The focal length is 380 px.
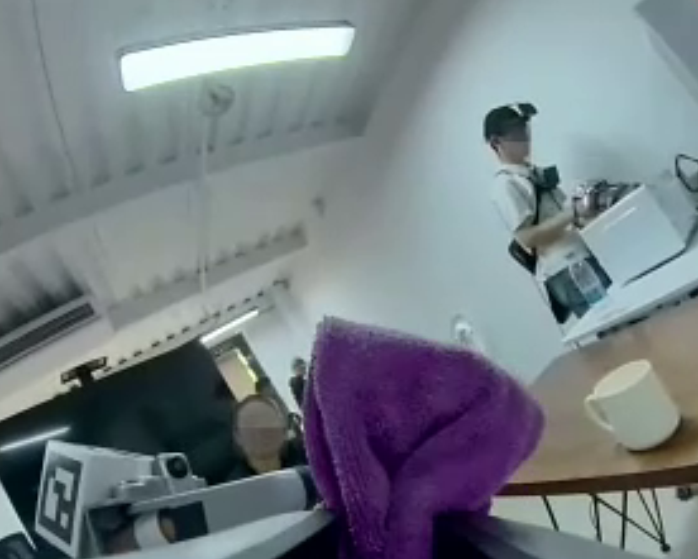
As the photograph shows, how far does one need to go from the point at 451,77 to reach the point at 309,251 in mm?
3021

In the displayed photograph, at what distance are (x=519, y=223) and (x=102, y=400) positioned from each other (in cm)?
230.0

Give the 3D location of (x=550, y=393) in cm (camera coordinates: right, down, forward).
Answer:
(50.1, 27.7, 84.4)

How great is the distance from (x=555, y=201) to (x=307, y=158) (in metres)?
2.510

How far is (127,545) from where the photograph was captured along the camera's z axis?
0.597ft

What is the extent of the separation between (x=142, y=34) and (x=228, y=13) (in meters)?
0.484

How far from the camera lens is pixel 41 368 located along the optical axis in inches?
118.77

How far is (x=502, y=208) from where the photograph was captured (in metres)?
1.808

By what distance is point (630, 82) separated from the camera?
1.618 m

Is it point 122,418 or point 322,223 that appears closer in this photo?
point 122,418

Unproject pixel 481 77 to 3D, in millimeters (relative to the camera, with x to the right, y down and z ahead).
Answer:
(854, -1379, 2367)

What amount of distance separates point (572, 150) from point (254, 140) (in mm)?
2343

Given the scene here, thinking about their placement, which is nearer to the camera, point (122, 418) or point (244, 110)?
point (122, 418)

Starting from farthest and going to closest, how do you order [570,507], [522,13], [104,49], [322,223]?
[322,223] → [522,13] → [104,49] → [570,507]

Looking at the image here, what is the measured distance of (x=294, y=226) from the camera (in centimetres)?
477.2

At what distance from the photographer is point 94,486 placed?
19.2 cm

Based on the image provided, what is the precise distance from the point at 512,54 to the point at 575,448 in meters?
2.416

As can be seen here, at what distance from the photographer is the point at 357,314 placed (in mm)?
4604

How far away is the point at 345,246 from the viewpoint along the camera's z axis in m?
4.363

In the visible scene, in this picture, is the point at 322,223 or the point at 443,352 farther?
the point at 322,223

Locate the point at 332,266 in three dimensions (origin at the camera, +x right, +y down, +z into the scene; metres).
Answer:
(-0.204, -0.157, 4.722)

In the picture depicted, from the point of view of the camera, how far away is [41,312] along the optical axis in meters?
3.103

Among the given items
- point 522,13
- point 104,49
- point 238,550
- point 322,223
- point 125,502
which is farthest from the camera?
point 322,223
